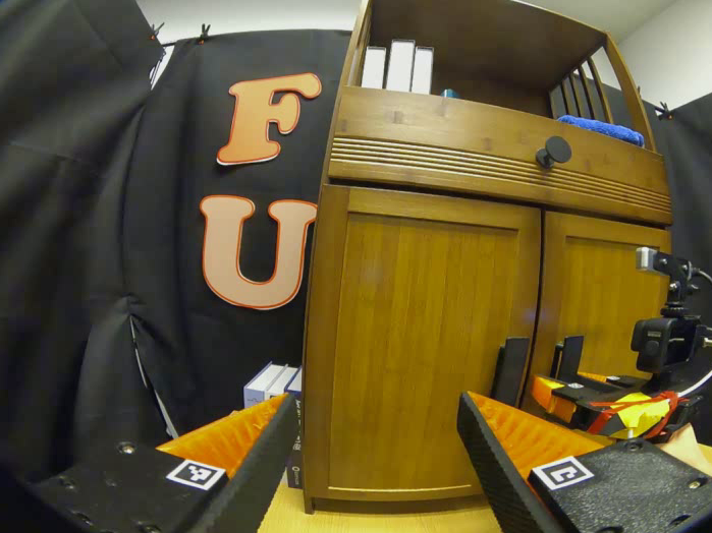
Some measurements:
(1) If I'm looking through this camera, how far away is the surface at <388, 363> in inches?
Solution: I'd estimate 15 in.
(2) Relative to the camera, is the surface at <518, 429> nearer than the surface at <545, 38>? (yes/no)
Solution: yes
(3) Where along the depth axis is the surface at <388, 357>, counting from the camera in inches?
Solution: It's about 15 in away.
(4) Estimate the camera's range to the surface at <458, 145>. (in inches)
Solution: Around 14 in.
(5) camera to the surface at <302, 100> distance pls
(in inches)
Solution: 31 in from the camera.
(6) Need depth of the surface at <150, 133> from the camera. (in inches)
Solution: It's 30 in away.
